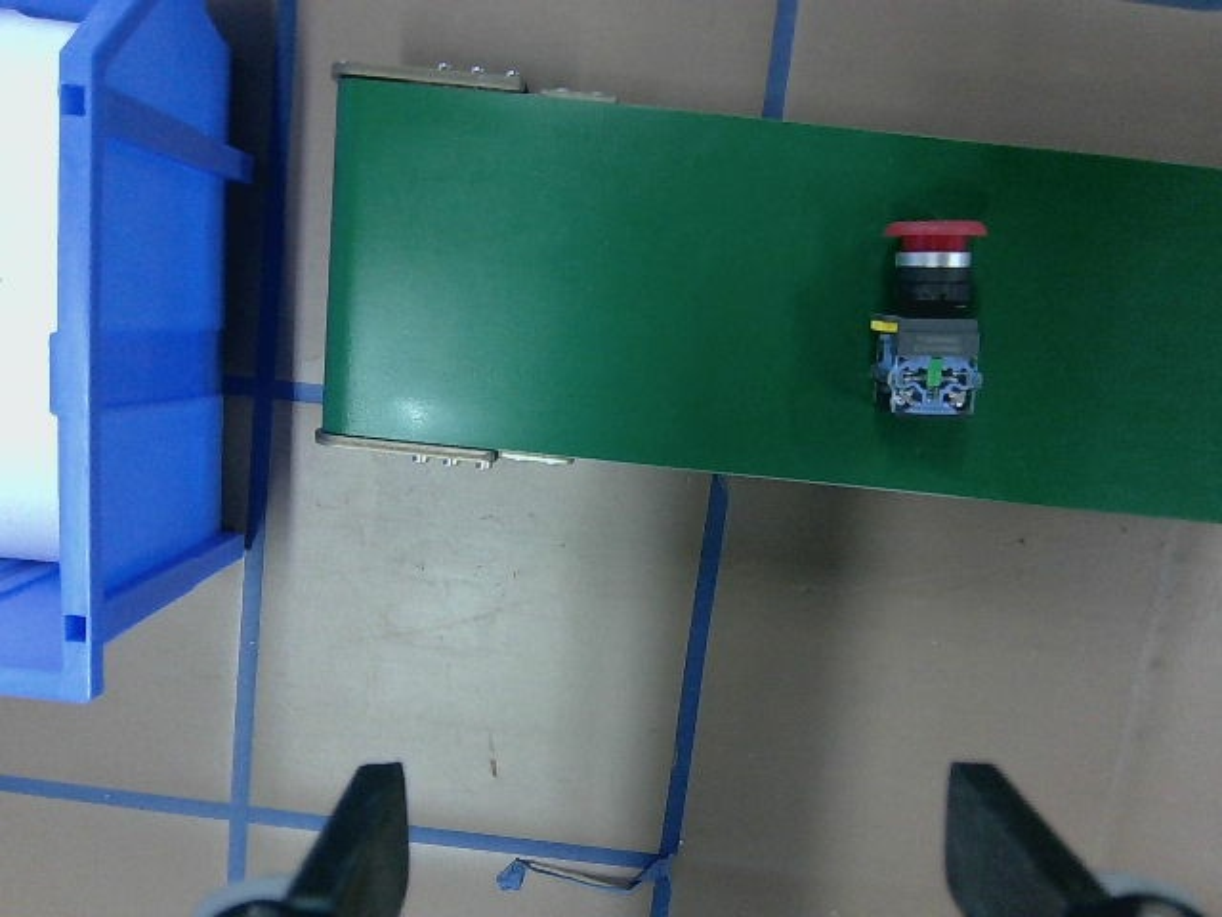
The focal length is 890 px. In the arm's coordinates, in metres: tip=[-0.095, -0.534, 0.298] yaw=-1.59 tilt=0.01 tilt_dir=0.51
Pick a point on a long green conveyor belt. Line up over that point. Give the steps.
Long green conveyor belt: at (569, 277)
Where the gripper would land: (647, 510)
Error right in the image: about -0.032 m
Error up in the image: about 0.113 m
Image right, in the arm's axes = (cos(yaw), sin(yaw)) = (cos(-1.59), sin(-1.59)) = (-0.019, -1.000)
Image up, in the arm's axes = (-sin(yaw), cos(yaw)) = (1.000, -0.019)
Move = error right * image right + error up * image up = -0.032 * (-0.019, -1.000) + 0.113 * (1.000, -0.019) = (0.114, 0.030) m
New position = tip + move = (-0.095, -0.534) + (0.114, 0.030) = (0.019, -0.504) m
Distance to move = sqrt(0.114^2 + 0.030^2) = 0.118 m
Lined up already (within 0.02 m)? 0.118 >= 0.02, so no
